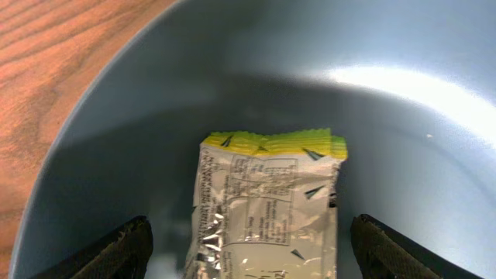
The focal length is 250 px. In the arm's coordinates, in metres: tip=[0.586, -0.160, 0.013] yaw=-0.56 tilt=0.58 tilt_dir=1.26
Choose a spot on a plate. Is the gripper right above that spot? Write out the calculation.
Plate: pixel (403, 139)
Spot straight below the gripper: (247, 228)
Error right in the picture ≈ 0.059 m
Error up in the picture ≈ 0.034 m
Picture right, in the arm's axes = (cos(yaw), sin(yaw)) = (cos(-0.56), sin(-0.56)) = (0.847, -0.531)
Picture up, in the arm's axes = (-sin(yaw), cos(yaw)) = (0.531, 0.847)
Move = error right * picture right + error up * picture up = 0.059 * (0.847, -0.531) + 0.034 * (0.531, 0.847) = (0.068, -0.003) m
Goal = tip + move = (0.586, -0.160) + (0.068, -0.003) = (0.654, -0.163) m
Length of the move = sqrt(0.068^2 + (-0.003)^2) = 0.068 m
Lined up (within 0.02 m)? 0.068 >= 0.02, so no
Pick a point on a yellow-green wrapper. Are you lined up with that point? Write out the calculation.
Yellow-green wrapper: pixel (266, 202)
Spot straight below the gripper: (247, 228)
Error right in the picture ≈ 0.008 m
Error up in the picture ≈ 0.011 m
Picture right, in the arm's axes = (cos(yaw), sin(yaw)) = (cos(-0.56), sin(-0.56)) = (0.847, -0.531)
Picture up, in the arm's axes = (-sin(yaw), cos(yaw)) = (0.531, 0.847)
Move = error right * picture right + error up * picture up = 0.008 * (0.847, -0.531) + 0.011 * (0.531, 0.847) = (0.013, 0.005) m
Goal = tip + move = (0.586, -0.160) + (0.013, 0.005) = (0.599, -0.155) m
Length of the move = sqrt(0.013^2 + 0.005^2) = 0.014 m
Lined up (within 0.02 m)? 0.014 < 0.02, so yes
